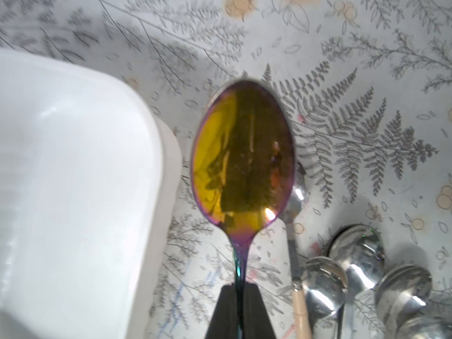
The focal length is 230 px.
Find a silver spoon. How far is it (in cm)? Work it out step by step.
Location: (323, 274)
Endpoints: (319, 256), (331, 315)
Apparent size = √((331 − 319)² + (315 − 256)²) = 60 px
Real size ≈ 4.2 cm
Distance from the camera = focal length × real size / apparent size = 230 × 4.2 / 60 = 16.1 cm
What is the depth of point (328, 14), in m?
0.176
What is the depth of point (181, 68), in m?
0.189
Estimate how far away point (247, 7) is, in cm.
18.3
